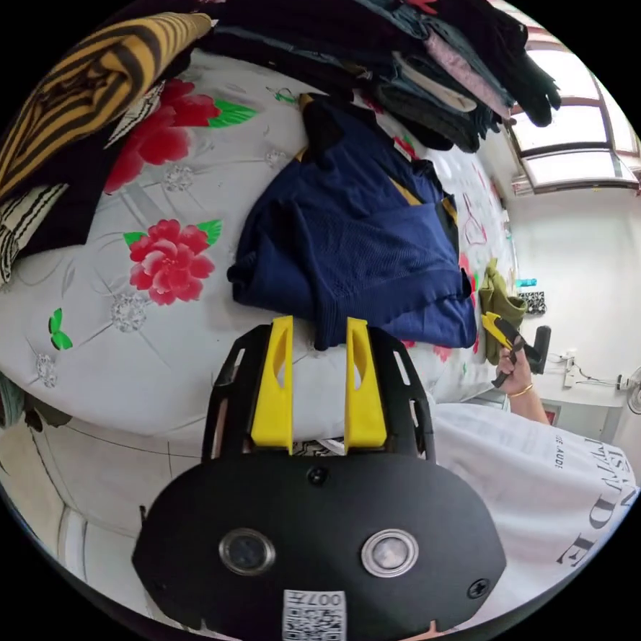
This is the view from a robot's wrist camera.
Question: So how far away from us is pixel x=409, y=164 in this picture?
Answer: approximately 35.3 cm

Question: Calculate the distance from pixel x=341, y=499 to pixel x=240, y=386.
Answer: approximately 5.5 cm

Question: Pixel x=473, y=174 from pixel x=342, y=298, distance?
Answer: approximately 129.9 cm

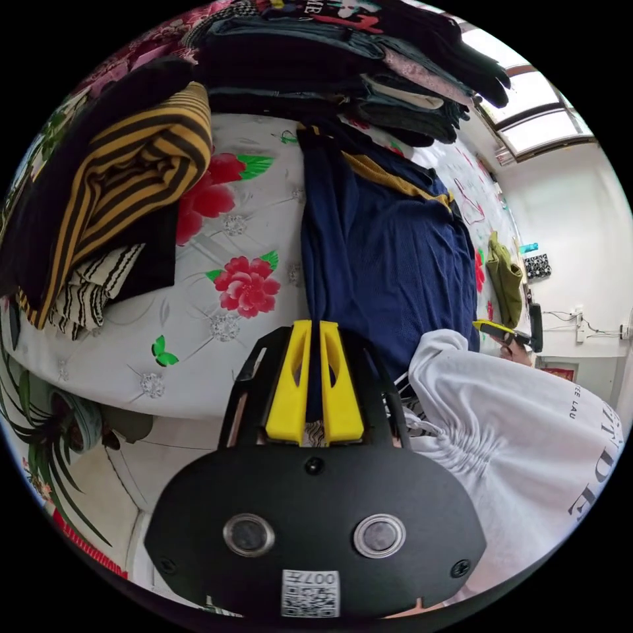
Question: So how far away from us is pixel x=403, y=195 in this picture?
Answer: approximately 32.1 cm

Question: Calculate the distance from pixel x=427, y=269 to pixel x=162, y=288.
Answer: approximately 44.4 cm

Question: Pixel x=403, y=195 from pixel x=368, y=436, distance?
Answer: approximately 44.1 cm

